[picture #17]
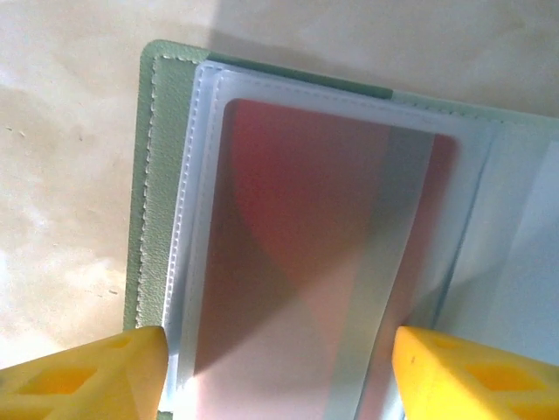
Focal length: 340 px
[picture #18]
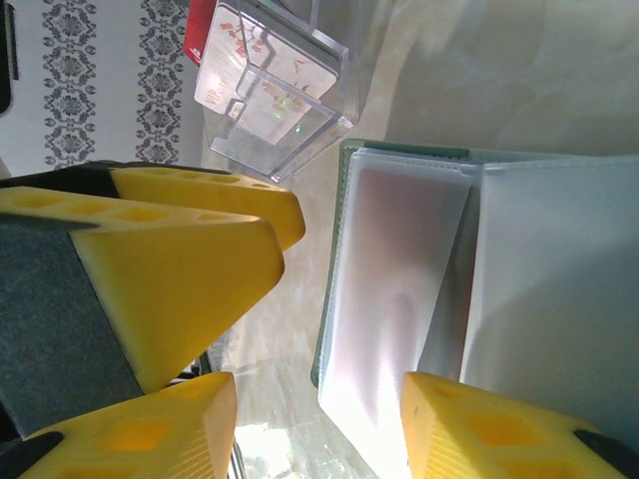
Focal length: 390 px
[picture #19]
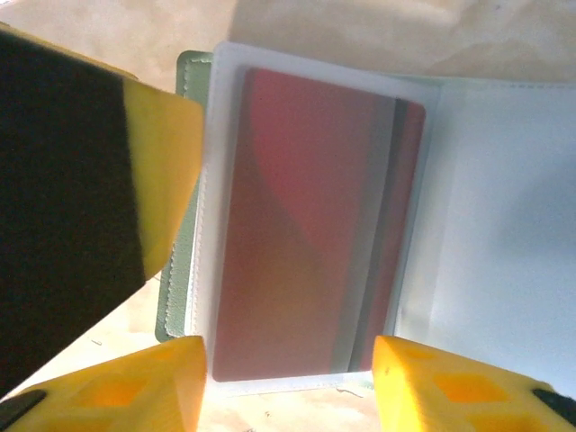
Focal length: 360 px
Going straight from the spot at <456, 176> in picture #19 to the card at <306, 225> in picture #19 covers 52mm.
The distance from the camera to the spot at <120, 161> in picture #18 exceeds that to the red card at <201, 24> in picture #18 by 463mm.
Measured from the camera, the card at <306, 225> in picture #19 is 92mm away.
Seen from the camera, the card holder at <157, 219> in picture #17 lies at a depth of 93mm.
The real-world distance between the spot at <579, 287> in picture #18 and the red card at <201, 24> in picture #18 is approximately 209mm.
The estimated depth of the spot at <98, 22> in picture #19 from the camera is 131mm.
